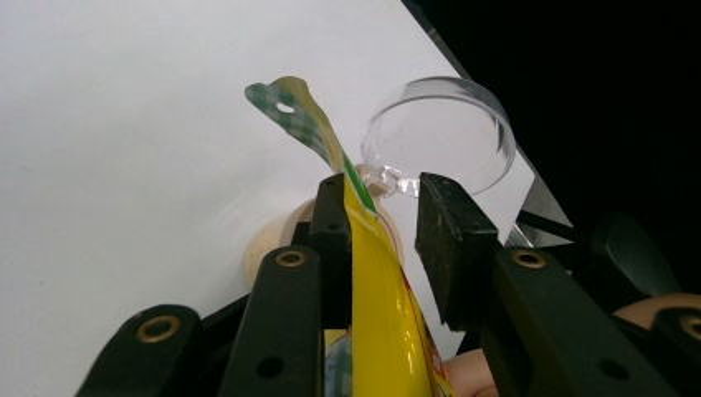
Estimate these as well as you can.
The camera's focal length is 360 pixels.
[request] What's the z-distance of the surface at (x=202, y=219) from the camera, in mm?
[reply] Around 261 mm.
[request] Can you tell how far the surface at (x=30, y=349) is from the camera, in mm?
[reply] Around 199 mm.
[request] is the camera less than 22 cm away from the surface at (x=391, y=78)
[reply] No.
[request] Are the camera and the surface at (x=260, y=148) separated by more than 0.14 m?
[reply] Yes.
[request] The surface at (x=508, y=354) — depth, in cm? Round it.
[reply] Around 7 cm.
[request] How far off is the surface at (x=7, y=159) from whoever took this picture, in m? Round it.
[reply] Around 0.21 m.
